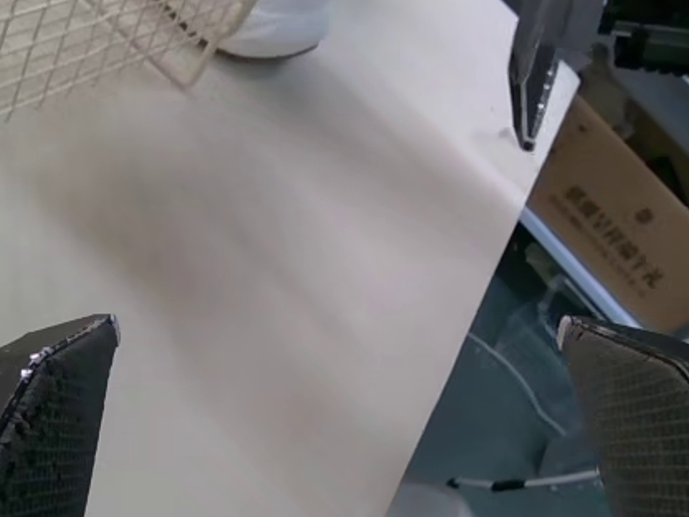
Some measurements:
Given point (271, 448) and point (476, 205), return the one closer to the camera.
point (271, 448)
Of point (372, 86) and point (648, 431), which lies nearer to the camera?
point (648, 431)
